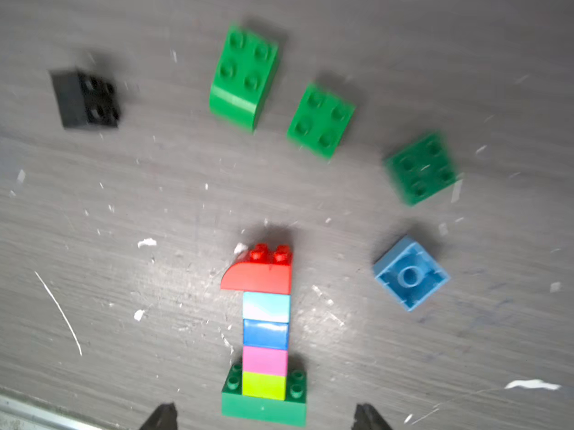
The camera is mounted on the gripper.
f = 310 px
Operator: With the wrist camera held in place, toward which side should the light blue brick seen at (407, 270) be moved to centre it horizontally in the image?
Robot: left
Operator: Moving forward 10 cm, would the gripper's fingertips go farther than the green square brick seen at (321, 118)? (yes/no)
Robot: No.
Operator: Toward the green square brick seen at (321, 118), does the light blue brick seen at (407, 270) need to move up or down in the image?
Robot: up
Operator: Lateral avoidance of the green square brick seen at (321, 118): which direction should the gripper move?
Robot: left
